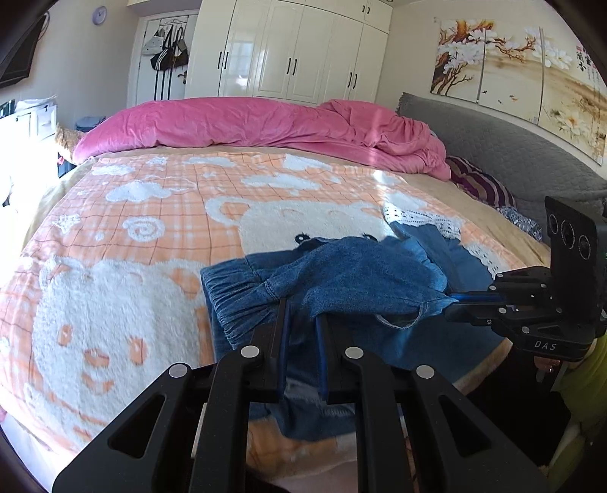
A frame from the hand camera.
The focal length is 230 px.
From the viewpoint of this photo, the bed near (114, 235) is 252 millimeters away.
distance from the rolled pink duvet near (266, 121) to the bed near (114, 235) is roughly 734 millimeters
Ranking the spot at (163, 321) and the rolled pink duvet near (266, 121) by depth, the farther comes out as the rolled pink duvet near (266, 121).
From the viewpoint, the spot at (460, 219) is farther than the spot at (311, 414) by approximately 436 millimeters.
The spot at (362, 181) has a depth from the camera of 642 millimeters.
Looking through the camera, the spot at (292, 99) is about 2361 millimeters away.
In the comparison between the spot at (353, 196) and the spot at (471, 150), the closer to the camera is the spot at (353, 196).
